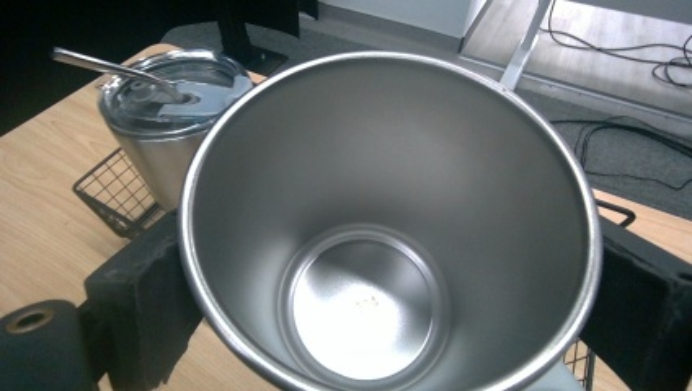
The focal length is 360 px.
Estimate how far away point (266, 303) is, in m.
0.10
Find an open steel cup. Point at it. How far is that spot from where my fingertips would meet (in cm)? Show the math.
Where the fingertips would meet: at (373, 222), depth ~ 11.2 cm
Open steel cup: at (382, 228), depth ~ 11.7 cm
Forward = object depth - fingertip depth = 11.7 - 11.2 = 0.5 cm
Right of the fingertips ~ 0.4 cm
Down from the fingertips ~ 0.3 cm
Total distance = sqrt(forward**2 + right**2 + down**2) = sqrt(0.5**2 + 0.4**2 + 0.3**2) = 0.7 cm
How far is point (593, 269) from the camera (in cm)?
6.5
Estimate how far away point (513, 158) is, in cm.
8.6
